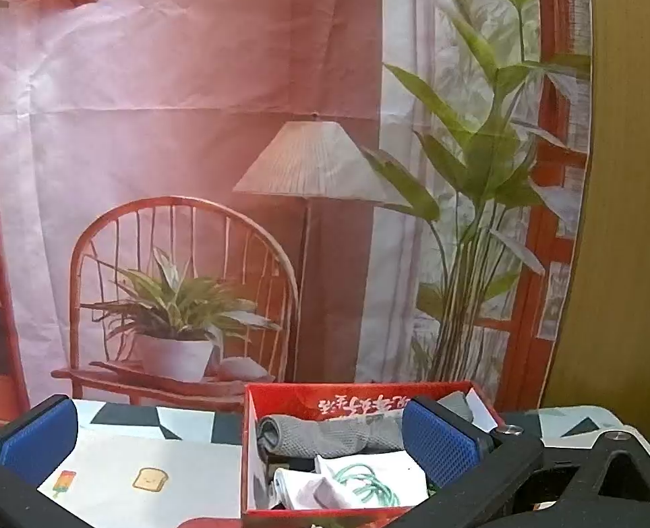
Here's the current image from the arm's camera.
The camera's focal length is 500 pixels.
In this picture, how far from the camera is the counter located at 126,456? Round it.
about 60 cm
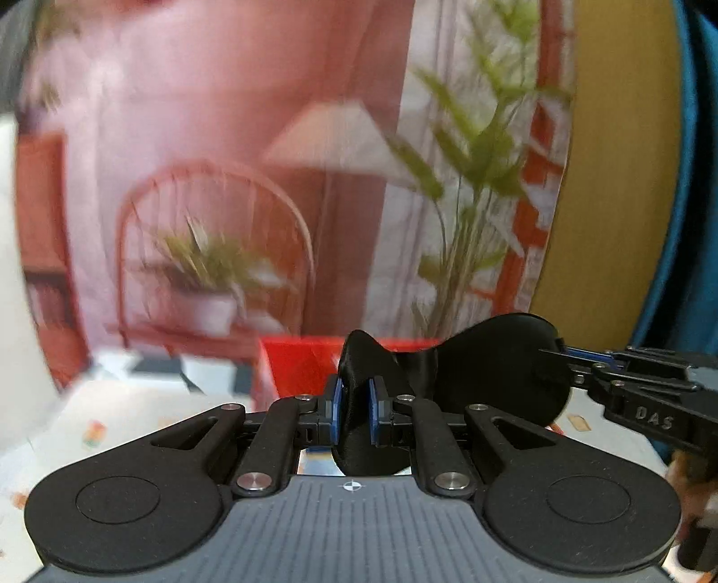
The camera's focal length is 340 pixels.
In this picture, how far from the camera is the spot at pixel 113,298? Round it.
about 57 cm
